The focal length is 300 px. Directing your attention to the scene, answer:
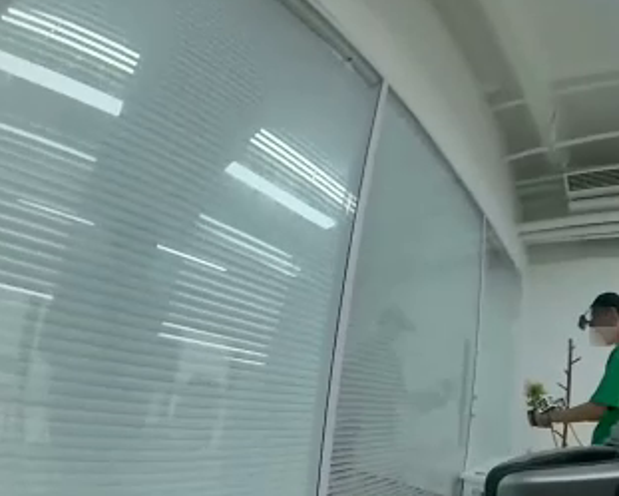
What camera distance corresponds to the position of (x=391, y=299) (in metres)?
1.00

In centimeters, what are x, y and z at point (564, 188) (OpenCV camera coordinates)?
(215.6, -70.8, 216.3)

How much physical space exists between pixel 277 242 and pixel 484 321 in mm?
1354

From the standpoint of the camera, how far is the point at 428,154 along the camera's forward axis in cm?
136.4

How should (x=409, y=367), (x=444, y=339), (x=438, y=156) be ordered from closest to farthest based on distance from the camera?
(x=409, y=367) < (x=444, y=339) < (x=438, y=156)

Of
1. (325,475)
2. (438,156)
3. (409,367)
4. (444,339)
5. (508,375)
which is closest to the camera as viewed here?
(325,475)

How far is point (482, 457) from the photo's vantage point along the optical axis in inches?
49.65

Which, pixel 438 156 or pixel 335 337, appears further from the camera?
pixel 438 156

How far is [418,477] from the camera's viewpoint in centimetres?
89.7

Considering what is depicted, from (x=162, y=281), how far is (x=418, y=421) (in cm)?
98.8

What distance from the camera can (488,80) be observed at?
1.98m

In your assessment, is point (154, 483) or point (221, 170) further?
point (221, 170)

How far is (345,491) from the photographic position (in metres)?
0.69

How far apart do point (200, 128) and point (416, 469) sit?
1302 millimetres

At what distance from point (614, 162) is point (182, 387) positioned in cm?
327.2

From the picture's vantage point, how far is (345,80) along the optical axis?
1.08 meters

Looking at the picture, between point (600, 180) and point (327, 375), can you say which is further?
point (600, 180)

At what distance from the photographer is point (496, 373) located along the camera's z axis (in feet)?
5.06

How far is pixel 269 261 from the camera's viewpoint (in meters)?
0.76

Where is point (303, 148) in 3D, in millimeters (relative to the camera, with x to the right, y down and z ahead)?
(-22, -280, 900)

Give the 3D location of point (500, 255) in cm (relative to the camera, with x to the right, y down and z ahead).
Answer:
(131.0, -1.6, 186.5)

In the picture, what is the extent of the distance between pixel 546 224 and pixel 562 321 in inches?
33.88

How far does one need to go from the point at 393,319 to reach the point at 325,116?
694 mm
